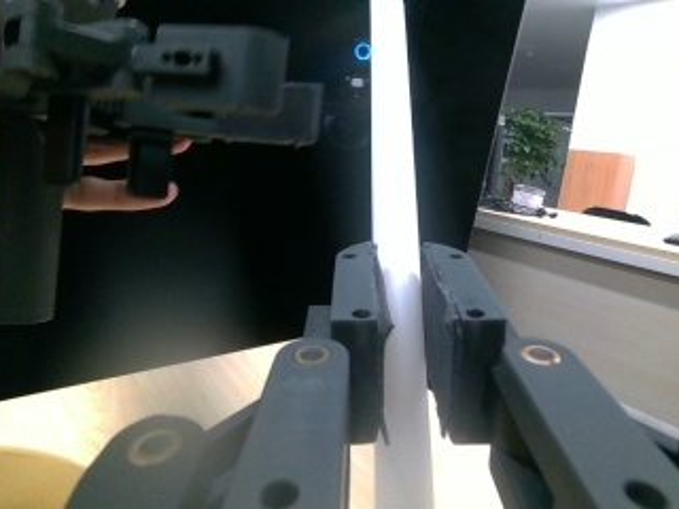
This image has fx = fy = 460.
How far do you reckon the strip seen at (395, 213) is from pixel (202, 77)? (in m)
0.072

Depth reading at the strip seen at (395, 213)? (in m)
0.117

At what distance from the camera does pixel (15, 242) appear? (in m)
0.188

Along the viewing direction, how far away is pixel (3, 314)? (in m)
0.186

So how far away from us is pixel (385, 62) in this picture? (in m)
0.159

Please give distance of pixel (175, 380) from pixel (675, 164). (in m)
3.635

